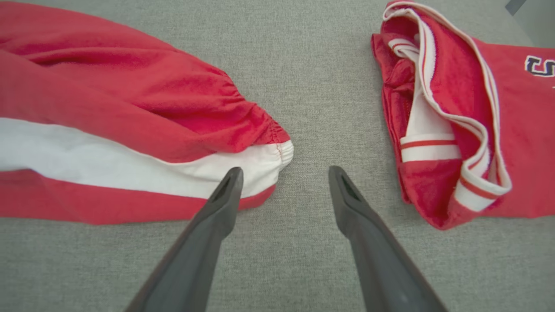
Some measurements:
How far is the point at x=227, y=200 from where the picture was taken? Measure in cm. 8.3 centimeters.
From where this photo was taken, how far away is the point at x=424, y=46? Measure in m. 0.145 meters.
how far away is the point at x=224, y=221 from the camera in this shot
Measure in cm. 8.1 centimeters.
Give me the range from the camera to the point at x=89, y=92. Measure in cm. 10.5 centimeters.
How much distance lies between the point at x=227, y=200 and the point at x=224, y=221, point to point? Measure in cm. 0.8 centimeters.
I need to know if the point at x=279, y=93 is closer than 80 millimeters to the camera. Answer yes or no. No.
